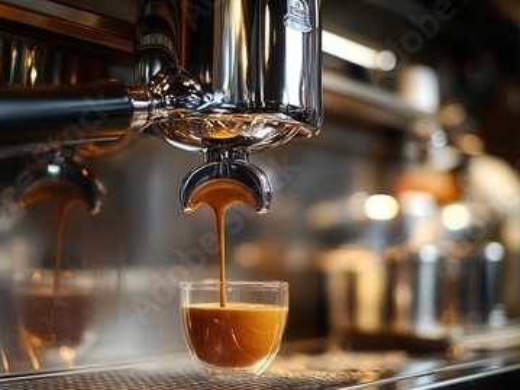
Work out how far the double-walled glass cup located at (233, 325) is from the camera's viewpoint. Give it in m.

around 0.758 m

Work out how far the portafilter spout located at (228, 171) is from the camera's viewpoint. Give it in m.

around 0.752 m

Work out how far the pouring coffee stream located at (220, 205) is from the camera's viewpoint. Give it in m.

around 0.771 m

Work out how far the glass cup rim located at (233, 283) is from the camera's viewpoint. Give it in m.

around 0.781 m

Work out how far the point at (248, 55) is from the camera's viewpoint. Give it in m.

around 0.728 m

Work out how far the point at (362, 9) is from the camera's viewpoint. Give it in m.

around 1.054 m

